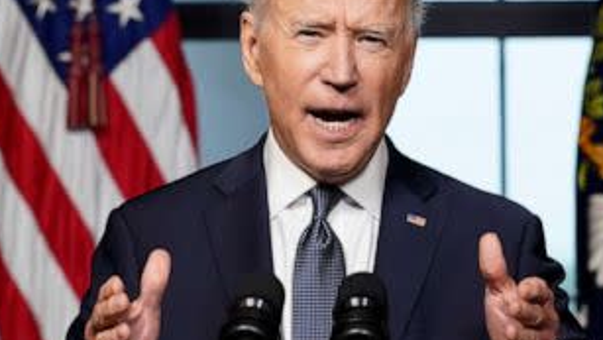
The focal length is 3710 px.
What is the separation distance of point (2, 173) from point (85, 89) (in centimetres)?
34

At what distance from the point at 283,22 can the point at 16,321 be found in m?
5.46

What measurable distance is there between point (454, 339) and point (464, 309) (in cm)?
8

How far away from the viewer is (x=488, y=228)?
538cm

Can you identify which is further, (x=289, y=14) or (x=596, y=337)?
(x=596, y=337)

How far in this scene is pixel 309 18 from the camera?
204 inches

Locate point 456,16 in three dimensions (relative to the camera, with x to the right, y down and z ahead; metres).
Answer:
(0.50, -0.49, 11.98)

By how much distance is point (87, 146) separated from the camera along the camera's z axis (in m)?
10.7

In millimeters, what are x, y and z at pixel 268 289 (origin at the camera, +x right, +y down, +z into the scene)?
(-37, 132, 4085)

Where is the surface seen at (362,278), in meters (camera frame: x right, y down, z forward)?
(0.07, 0.12, 4.11)

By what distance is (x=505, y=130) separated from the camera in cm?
1207

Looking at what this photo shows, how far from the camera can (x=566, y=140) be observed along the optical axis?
39.4ft

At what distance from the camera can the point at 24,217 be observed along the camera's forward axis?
419 inches

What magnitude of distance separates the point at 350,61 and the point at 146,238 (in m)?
0.44

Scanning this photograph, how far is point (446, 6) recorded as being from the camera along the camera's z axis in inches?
471

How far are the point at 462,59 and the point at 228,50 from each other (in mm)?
766

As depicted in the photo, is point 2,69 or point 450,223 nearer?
point 450,223

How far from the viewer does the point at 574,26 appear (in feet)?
39.2

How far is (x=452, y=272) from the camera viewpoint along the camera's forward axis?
5.26 metres

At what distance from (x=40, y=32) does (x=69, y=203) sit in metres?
0.51

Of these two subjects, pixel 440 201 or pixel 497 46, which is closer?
pixel 440 201
